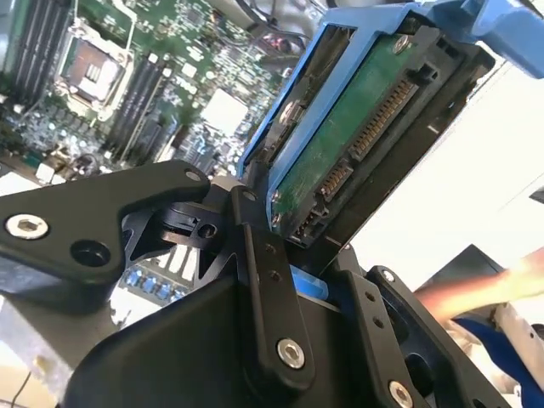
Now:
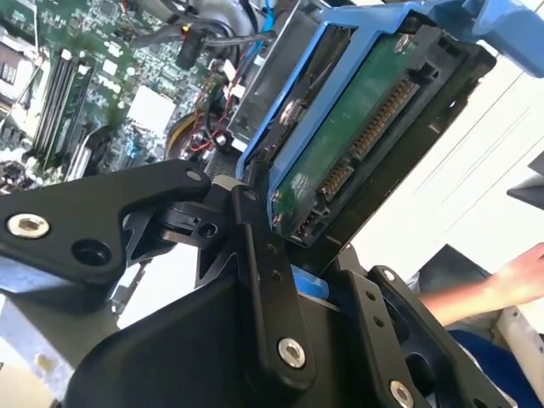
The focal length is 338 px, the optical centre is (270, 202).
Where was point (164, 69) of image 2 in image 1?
[240, 74]
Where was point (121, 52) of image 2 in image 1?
[201, 56]
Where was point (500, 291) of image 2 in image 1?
[511, 285]
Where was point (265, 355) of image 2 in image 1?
on the gripper
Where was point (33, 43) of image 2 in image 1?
[122, 46]
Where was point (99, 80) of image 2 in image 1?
[177, 81]
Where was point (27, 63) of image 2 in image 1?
[112, 63]
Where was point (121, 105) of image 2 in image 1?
[195, 105]
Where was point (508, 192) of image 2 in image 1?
[531, 196]
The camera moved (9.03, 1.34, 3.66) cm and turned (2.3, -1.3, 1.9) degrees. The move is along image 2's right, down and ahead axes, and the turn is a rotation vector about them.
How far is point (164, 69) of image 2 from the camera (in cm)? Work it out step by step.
In image 1: (240, 74)
Lens distortion: small
With the camera's turn undone = (240, 74) rotated by (-2.3, 1.3, -1.9) degrees = (244, 90)
Disparity in x = 244 - 164 = 80 px
Pixels from centre = 244 - 270 = -26 px
Depth = (focal length · move right - pixels from centre · move ahead) / disparity = (338 · 9.03 - (-26) · 3.66) / 80 = (3052.14 - (-95.16)) / 80 = 3147.3 / 80 = 39.3 cm
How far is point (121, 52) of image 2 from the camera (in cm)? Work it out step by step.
In image 1: (201, 56)
Lens distortion: small
With the camera's turn undone = (201, 56) rotated by (-2.3, 1.3, -1.9) degrees = (206, 75)
Disparity in x = 206 - 121 = 85 px
Pixels from centre = 206 - 270 = -64 px
Depth = (focal length · move right - pixels from centre · move ahead) / disparity = (338 · 9.03 - (-64) · 3.66) / 85 = (3052.14 - (-234.24)) / 85 = 3286.38 / 85 = 38.7 cm
